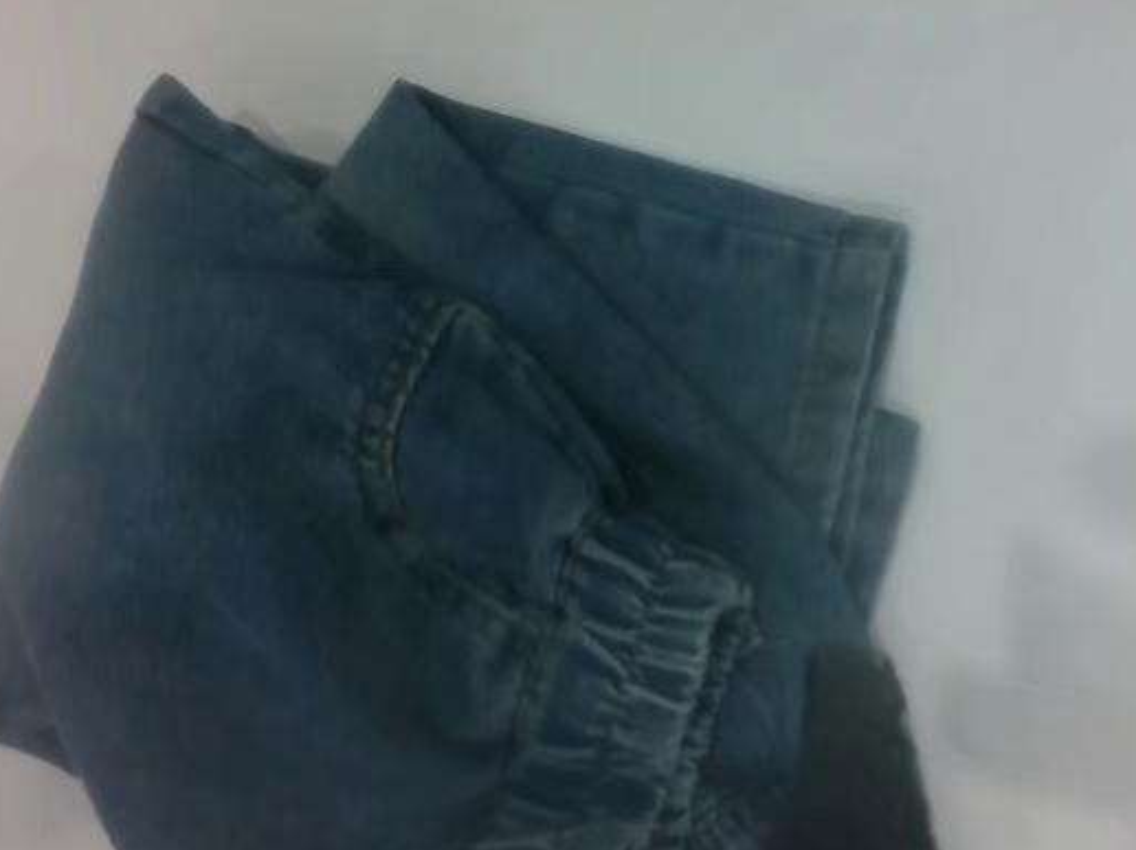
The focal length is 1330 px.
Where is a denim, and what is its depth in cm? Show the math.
Location: (455, 479)
Endpoints: (32, 417), (822, 644)
Apparent size = sqrt((822 - 32)**2 + (644 - 417)**2) = 822 px
Real size ~ 26.6 cm
Depth = focal length * real size / apparent size = 1330 * 26.6 / 822 = 43.0 cm
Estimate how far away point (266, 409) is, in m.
0.429
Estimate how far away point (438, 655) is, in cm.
40.4
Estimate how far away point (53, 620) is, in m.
0.416
